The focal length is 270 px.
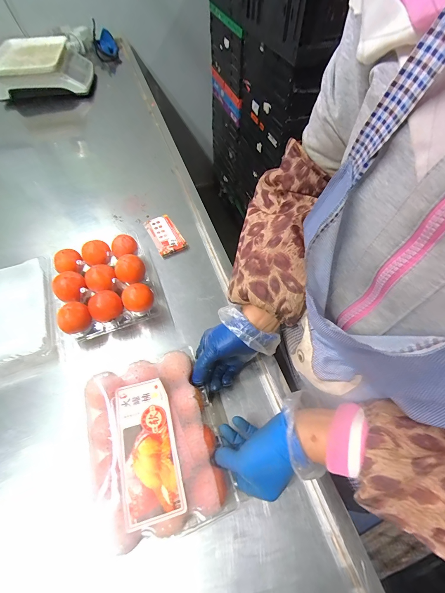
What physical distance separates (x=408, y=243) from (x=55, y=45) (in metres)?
1.19

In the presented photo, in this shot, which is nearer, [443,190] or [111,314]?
[443,190]

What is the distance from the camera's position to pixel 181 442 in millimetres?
296

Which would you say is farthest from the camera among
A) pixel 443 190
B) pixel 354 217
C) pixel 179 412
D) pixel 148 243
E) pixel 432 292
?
pixel 148 243

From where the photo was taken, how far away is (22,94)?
0.81m

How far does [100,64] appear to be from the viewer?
99.0cm

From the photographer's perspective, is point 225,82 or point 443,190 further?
point 225,82

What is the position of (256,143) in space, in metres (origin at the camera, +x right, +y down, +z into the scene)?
(0.142, -0.639, 1.130)

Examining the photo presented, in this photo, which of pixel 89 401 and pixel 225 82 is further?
pixel 225 82

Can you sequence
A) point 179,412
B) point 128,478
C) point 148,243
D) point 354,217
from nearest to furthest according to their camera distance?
point 354,217 → point 128,478 → point 179,412 → point 148,243

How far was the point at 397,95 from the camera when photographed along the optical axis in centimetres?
15.4

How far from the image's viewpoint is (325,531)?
0.30 meters

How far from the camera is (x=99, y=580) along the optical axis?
28.3cm

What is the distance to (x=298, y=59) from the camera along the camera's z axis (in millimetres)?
734

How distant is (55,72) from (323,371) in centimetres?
106.3

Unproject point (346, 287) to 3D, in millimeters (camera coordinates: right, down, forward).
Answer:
(101, -8, 221)

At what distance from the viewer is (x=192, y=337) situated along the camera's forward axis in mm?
423

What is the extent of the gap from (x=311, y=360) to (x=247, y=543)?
21.0cm

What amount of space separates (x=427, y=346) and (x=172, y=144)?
964 mm

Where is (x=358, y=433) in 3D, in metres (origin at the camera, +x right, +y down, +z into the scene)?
(0.119, 0.121, 0.239)

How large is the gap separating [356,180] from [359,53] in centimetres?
8.6

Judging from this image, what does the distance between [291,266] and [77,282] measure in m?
0.32

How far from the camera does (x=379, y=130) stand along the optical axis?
167 mm
